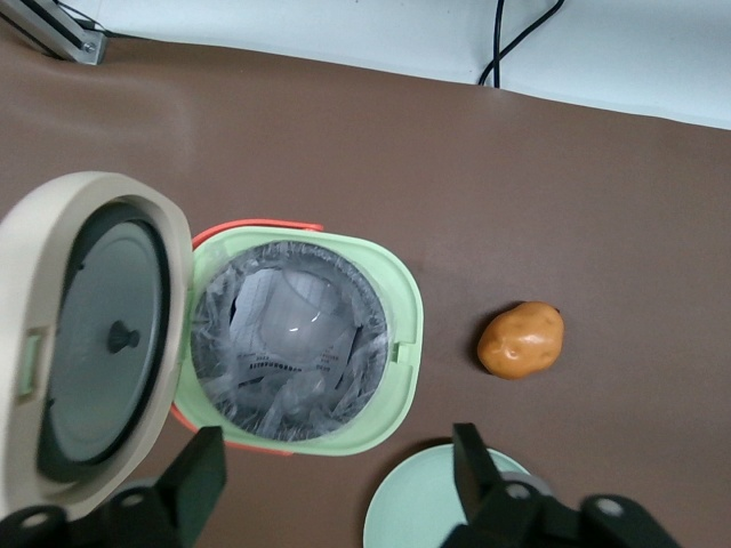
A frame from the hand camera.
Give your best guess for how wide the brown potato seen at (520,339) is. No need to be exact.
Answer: 9 centimeters, roughly.
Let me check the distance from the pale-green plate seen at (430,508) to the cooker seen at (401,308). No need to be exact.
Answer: Just about 28 centimeters.
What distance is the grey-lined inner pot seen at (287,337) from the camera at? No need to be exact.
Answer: Maybe 31 centimeters.
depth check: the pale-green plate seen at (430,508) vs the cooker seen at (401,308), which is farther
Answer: The pale-green plate is the farther one.
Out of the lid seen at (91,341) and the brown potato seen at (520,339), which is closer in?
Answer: The lid sits closer.
